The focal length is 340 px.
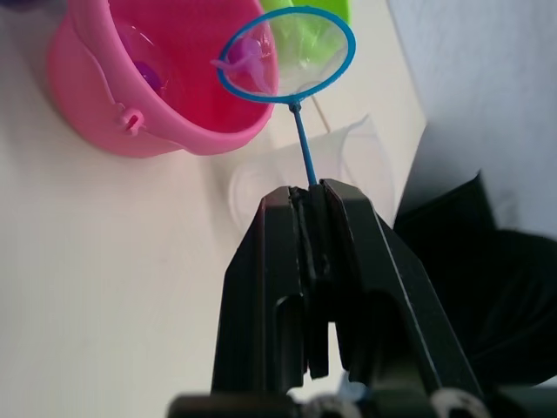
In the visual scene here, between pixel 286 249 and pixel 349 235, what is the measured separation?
1.2cm

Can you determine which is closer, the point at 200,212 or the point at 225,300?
the point at 225,300

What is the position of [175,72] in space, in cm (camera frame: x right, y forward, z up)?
(-7.1, 23.4, 9.2)

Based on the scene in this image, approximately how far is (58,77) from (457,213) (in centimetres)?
87.1

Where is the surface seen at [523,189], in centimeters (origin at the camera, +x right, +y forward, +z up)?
(59.2, 81.4, 4.2)

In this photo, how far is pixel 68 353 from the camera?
0.171 m

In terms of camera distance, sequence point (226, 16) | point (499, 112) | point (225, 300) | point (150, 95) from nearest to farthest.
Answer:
1. point (225, 300)
2. point (150, 95)
3. point (226, 16)
4. point (499, 112)

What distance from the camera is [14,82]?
166 millimetres

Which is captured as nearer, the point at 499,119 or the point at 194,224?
the point at 194,224

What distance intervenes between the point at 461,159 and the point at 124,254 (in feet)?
2.754

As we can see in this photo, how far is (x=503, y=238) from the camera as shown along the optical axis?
81.9 centimetres

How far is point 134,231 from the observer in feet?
0.684

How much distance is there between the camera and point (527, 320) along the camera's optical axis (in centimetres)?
74.5

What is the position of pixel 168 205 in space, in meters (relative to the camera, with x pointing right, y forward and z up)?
(-0.074, 0.229, 0.000)

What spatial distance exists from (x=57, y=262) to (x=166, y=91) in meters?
0.130

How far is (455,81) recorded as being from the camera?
28.59 inches

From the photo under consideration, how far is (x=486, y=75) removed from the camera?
69.5 centimetres

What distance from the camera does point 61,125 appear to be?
182mm

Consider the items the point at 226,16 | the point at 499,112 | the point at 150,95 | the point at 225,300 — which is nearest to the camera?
the point at 225,300

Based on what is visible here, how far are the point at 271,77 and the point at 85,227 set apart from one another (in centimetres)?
13.1

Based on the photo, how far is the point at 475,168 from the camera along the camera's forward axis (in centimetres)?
82.8

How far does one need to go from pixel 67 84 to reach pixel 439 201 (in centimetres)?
84.9

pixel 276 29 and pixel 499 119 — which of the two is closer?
pixel 276 29
